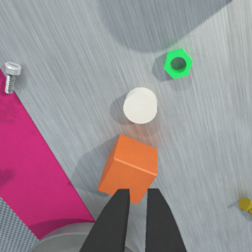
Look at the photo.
Which of the two, the block at pixel (129, 168) or the nut at pixel (182, 70), is closer to the fingers of the gripper?
The block

How far does the camera sit from the bolt at pixel (10, 75)? Roughly is fine.
250mm

vertical gripper-frame offset to the bolt at pixel (10, 75)? Roughly is fine.
Up by 15mm

Hey, is the cap at pixel (140, 105) within 300mm of your fingertips right now? (Y/N)
Y

Compared with the jaws, is the bolt at pixel (10, 75) on the left or the right?
Left

